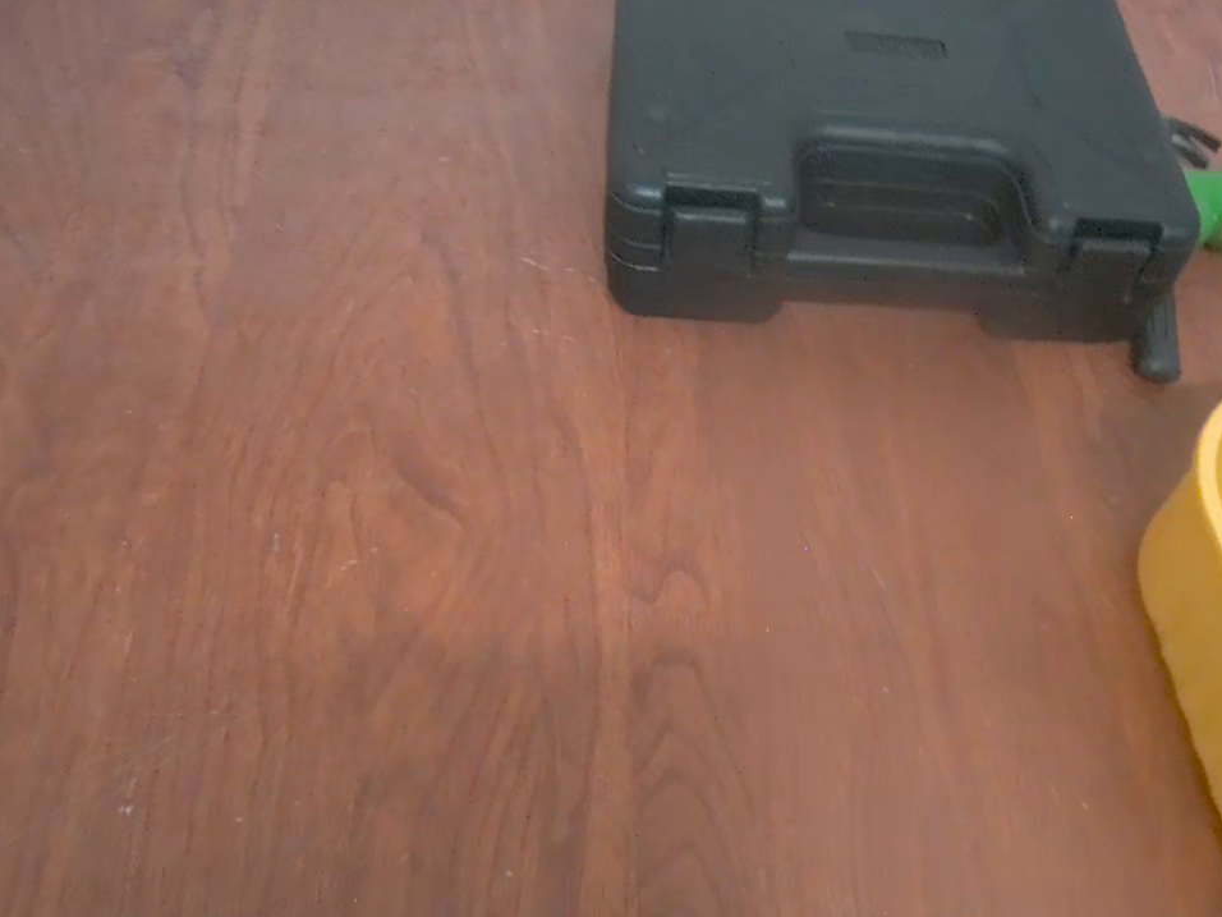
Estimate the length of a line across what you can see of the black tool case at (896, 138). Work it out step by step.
Actual span ≈ 22.4 cm
Opposite edges: (611, 103), (1182, 175)
Span in pixels = √((1182 − 611)² + (175 − 103)²) = 576 px
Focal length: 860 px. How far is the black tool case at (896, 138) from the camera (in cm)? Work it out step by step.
Depth = focal length × actual span ÷ span in pixels = 860 × 22.4 ÷ 576 = 33.4 cm
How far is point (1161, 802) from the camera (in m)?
0.286
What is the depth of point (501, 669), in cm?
28.3
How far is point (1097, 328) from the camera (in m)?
0.369
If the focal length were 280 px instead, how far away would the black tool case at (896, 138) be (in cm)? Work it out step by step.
Depth = focal length × actual span ÷ span in pixels = 280 × 22.4 ÷ 576 = 10.9 cm
